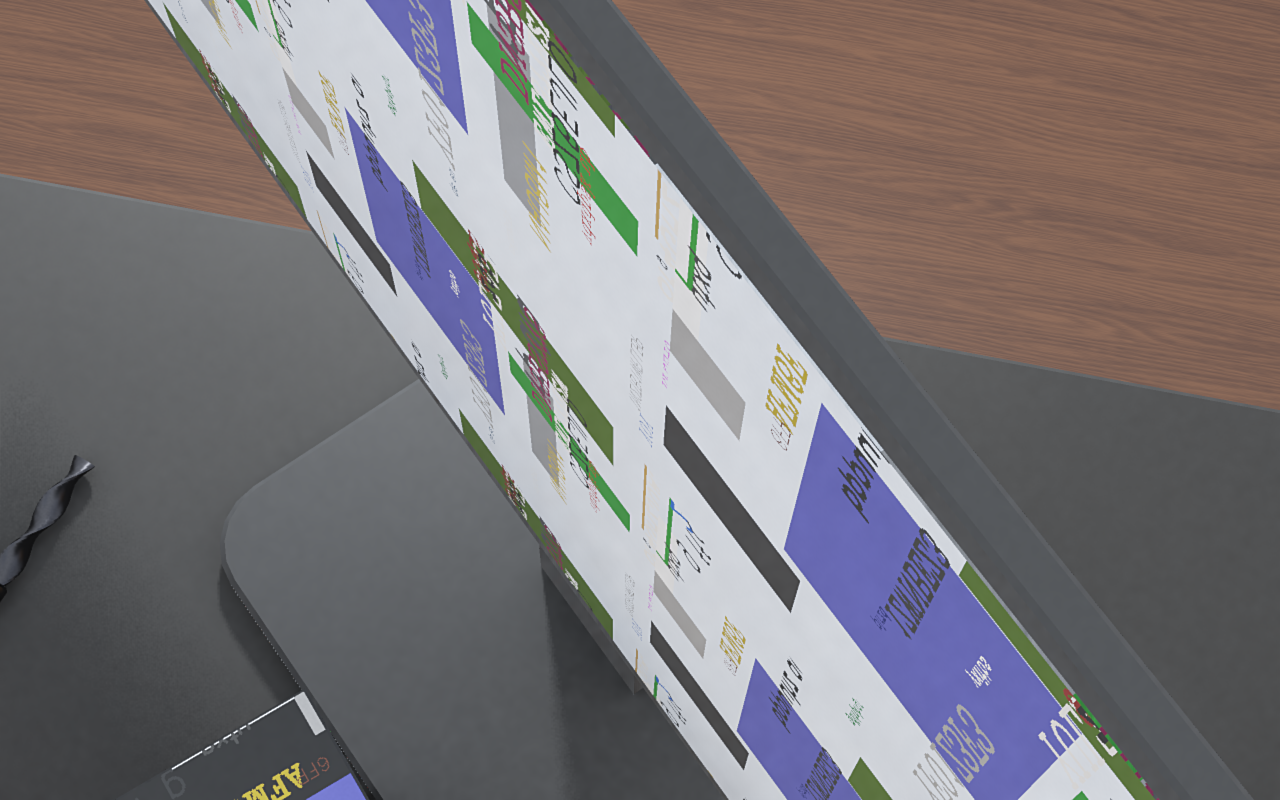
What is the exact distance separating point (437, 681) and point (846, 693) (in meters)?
0.35

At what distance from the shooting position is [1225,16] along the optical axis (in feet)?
6.04

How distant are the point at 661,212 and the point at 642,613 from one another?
25.0cm

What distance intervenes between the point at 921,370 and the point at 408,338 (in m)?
0.23

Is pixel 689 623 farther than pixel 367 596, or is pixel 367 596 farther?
pixel 367 596

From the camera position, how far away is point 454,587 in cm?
77.8

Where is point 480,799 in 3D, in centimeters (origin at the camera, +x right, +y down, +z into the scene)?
(-5.3, 13.3, 75.3)

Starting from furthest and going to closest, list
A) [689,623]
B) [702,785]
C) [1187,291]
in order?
[1187,291] → [702,785] → [689,623]

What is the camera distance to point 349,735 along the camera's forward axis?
760 millimetres

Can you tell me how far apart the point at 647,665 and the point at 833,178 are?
3.901 ft

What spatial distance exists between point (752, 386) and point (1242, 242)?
1.48 m

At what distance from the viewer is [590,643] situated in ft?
2.53

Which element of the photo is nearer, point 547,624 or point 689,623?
point 689,623

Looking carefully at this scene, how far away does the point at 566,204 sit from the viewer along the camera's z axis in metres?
0.41

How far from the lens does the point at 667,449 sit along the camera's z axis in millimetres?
452

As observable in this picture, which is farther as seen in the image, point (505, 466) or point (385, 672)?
point (385, 672)

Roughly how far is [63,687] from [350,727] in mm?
102

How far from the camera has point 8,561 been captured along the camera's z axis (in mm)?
782

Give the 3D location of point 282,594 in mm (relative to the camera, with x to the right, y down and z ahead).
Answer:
(-123, 67, 776)

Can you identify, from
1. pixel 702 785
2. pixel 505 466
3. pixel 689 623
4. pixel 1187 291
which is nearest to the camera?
pixel 689 623

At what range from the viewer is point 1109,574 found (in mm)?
792

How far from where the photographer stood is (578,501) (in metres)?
0.58

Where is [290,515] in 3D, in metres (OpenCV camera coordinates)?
(-0.121, 0.040, 0.786)
